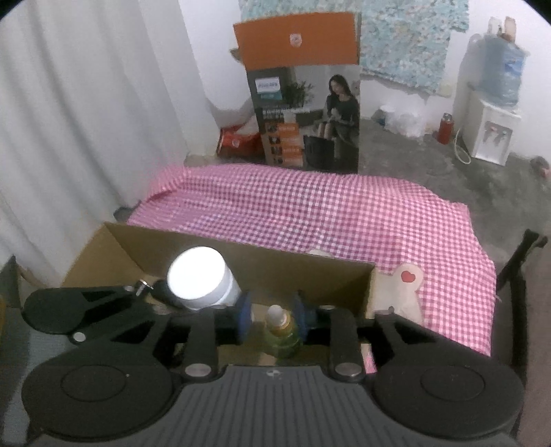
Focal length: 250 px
Tell me how far into the scene the surface at 421,93 sits, measured from the camera. No need to be exact.

114 centimetres

Can you tell how far the pink checked cloth at 310,213 is from the camera? No need to be exact.

35 centimetres

Is the surface at 241,75 set back farther from the camera than the surface at 310,211?

Yes

What is the distance between the camera and the surface at 484,243? No need to be exact.

76 centimetres

